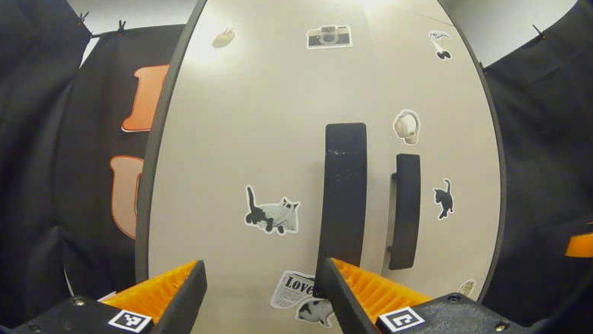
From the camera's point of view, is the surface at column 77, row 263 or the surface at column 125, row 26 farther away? surface at column 125, row 26
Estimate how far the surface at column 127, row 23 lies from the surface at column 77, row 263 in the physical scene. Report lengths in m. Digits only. 1.299
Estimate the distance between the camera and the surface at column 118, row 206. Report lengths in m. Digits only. 0.648
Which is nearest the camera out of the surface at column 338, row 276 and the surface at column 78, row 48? surface at column 338, row 276
